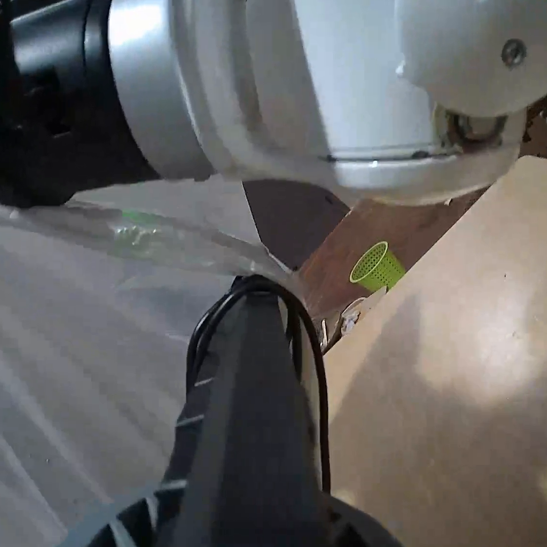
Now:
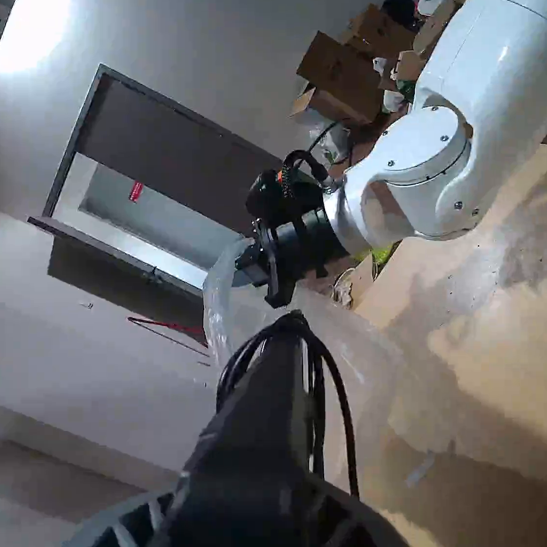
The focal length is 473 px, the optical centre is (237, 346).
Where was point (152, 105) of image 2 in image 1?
hidden
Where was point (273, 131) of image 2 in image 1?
hidden
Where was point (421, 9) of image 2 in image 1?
hidden
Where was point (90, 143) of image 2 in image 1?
hidden
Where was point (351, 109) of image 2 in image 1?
hidden
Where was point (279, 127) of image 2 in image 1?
hidden
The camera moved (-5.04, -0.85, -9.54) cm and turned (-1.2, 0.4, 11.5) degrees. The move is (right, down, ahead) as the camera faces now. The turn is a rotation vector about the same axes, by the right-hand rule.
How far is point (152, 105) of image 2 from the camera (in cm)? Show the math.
Match in image 1: hidden, so can't triangulate
Depth ≈ 382.7 cm
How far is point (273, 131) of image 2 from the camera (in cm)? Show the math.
Match in image 1: hidden, so can't triangulate
Depth ≈ 397.7 cm
